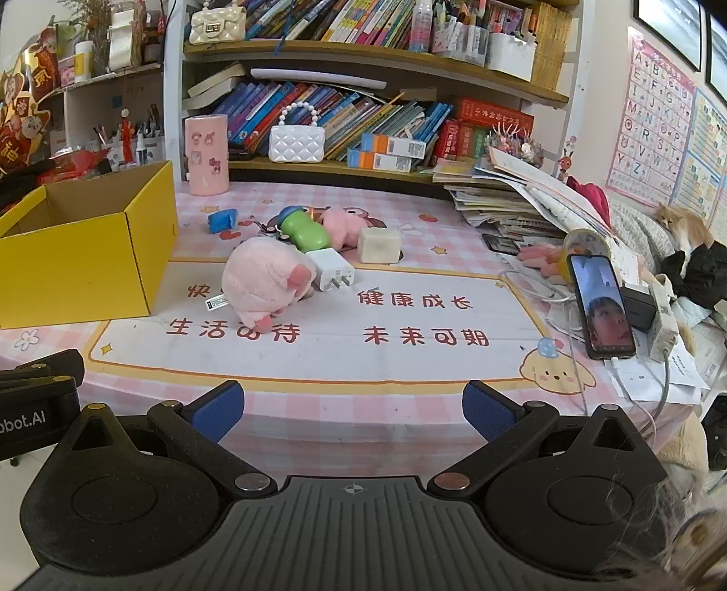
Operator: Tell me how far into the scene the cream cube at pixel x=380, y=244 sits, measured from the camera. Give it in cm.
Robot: 43.4
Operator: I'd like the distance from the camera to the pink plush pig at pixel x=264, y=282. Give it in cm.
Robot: 28.3
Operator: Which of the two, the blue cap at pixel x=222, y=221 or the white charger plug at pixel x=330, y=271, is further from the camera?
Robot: blue cap
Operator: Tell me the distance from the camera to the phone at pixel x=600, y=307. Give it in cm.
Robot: 35.3
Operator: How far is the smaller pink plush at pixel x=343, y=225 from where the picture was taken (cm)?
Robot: 44.9
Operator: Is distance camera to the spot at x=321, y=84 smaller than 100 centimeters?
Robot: yes
